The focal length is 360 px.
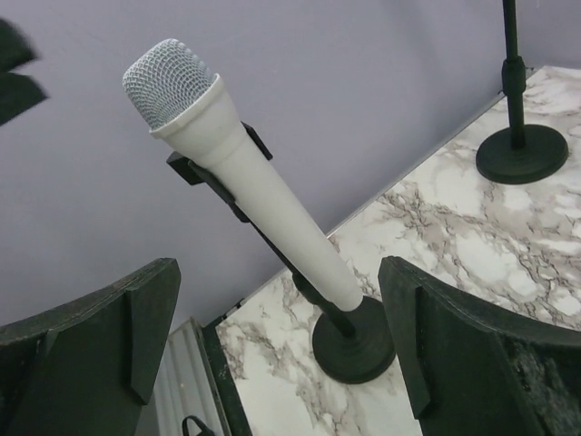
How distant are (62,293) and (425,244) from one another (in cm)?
49.7

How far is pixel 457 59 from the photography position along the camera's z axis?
0.581 metres

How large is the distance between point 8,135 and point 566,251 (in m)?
0.617

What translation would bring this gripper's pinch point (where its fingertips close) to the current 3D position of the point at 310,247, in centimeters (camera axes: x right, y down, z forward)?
(1.9, 0.0, 10.8)

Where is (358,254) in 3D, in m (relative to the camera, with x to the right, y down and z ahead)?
(0.096, 0.051, 0.527)

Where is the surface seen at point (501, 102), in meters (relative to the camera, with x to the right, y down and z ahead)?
(0.349, -0.197, 0.590)

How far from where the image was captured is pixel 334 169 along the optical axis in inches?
22.62

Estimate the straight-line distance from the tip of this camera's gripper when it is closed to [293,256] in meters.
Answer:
0.112

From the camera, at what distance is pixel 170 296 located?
137 mm

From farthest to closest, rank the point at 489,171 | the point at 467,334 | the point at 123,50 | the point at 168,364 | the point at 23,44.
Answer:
the point at 168,364 → the point at 489,171 → the point at 123,50 → the point at 23,44 → the point at 467,334

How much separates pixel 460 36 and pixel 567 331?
62.4cm

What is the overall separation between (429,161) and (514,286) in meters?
0.257

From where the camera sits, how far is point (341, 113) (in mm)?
535

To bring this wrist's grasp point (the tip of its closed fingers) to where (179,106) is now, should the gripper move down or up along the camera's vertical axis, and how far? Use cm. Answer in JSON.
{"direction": "up", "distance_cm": 7.7}

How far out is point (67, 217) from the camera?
1.438 ft

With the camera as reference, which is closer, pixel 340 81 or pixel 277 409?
pixel 277 409

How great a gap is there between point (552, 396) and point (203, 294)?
1.845 feet

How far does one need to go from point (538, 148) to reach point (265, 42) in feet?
1.271

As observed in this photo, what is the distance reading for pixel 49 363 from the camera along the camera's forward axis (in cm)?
7.0

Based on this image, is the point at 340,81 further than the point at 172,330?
No

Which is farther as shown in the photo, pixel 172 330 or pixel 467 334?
pixel 172 330

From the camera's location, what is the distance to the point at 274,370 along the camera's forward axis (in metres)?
0.467

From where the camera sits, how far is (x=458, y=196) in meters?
0.507

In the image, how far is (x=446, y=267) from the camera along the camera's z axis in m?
0.445

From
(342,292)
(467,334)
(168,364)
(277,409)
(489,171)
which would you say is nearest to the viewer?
(467,334)

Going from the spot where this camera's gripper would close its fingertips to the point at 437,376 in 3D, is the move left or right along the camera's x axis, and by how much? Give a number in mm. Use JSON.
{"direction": "right", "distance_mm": 44}

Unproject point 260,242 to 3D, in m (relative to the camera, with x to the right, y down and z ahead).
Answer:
(-0.053, 0.037, 0.577)
